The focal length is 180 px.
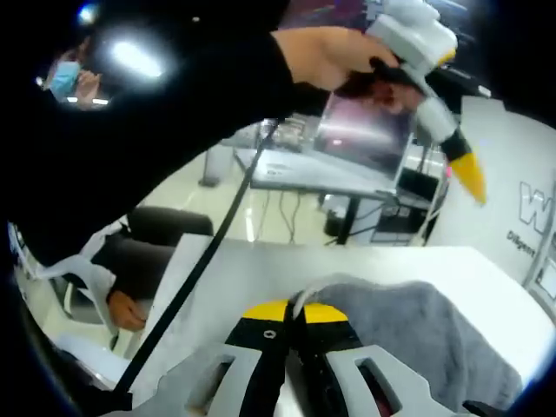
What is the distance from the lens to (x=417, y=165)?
9.511 ft

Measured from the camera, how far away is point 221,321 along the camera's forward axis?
0.147 metres

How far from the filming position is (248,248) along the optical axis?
10.90 inches

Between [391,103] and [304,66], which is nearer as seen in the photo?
[304,66]

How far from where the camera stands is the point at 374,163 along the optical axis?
1.093 ft

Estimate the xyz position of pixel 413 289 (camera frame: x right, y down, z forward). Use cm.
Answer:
(19.3, 11.6, 22.8)

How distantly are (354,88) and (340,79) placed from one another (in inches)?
0.99

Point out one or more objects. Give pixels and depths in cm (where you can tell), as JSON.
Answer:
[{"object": "table", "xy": [261, 269], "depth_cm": 23.6}, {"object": "black cable", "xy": [195, 278]}]

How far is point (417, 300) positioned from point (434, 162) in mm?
3564

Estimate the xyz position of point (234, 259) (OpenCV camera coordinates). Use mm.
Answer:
(-77, 60, 244)

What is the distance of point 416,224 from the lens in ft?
6.864

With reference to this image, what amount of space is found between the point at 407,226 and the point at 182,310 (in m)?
2.526

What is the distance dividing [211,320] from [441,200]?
2695mm

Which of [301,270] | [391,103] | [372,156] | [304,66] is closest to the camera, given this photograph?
[304,66]

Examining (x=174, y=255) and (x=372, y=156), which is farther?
(x=372, y=156)

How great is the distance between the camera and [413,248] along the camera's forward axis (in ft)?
1.376

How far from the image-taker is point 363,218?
2048 millimetres

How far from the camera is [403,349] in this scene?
0.135 metres
